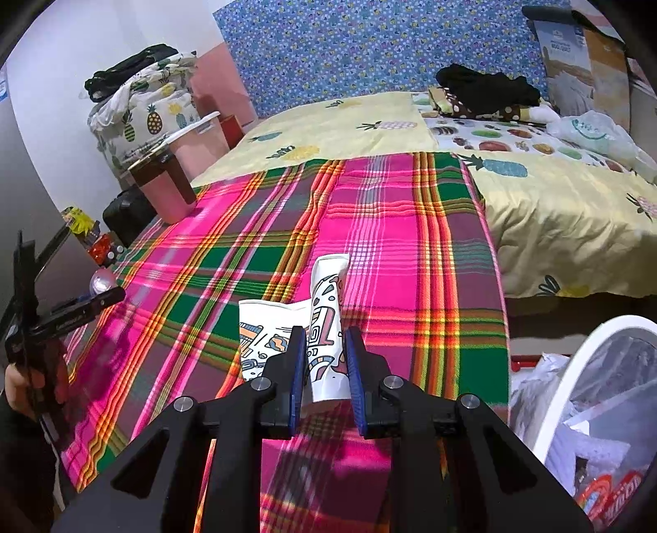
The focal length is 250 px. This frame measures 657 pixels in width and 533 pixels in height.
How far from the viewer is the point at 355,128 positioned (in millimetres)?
757

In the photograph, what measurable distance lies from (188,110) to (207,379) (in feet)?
3.82

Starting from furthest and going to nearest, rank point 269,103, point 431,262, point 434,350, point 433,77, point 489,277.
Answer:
point 269,103 → point 433,77 → point 431,262 → point 489,277 → point 434,350

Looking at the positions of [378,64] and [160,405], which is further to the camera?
[378,64]

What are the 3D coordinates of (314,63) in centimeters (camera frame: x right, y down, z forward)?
(-6.1, -103.5, 99.2)

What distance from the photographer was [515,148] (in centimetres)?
46.3

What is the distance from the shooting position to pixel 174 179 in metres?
0.33

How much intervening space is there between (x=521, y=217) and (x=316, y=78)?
1.21m

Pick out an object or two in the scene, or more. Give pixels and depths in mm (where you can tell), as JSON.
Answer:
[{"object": "crushed paper cup", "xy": [323, 324], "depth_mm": 118}, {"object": "white-rimmed bin", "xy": [576, 394]}, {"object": "cardboard box", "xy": [583, 60]}, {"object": "bed", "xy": [554, 213]}]

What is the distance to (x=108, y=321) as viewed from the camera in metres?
0.25

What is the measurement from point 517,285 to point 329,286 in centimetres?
46.5

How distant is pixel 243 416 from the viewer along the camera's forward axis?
0.199ft

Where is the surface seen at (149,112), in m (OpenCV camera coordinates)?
(-0.704, -0.622, 0.687)

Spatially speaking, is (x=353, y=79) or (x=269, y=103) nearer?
(x=353, y=79)

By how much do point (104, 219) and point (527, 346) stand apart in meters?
1.70

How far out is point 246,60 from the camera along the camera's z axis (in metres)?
1.02

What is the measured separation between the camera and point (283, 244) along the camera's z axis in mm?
259

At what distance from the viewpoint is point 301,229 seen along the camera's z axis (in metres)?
0.27
